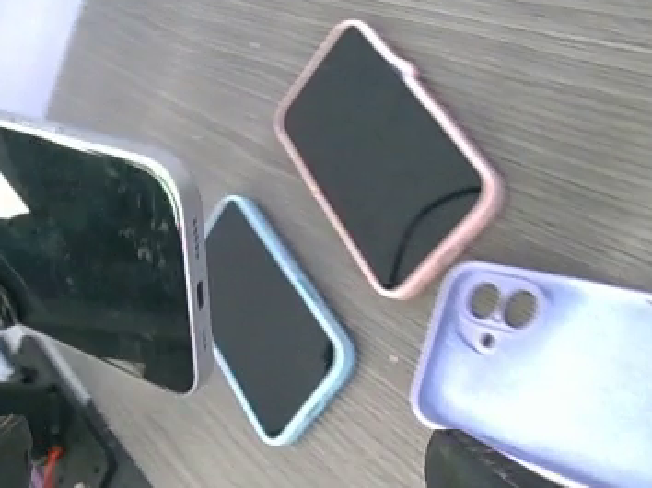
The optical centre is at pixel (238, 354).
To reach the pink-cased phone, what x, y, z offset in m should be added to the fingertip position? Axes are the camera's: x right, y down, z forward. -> (0.108, -0.079, 0.159)
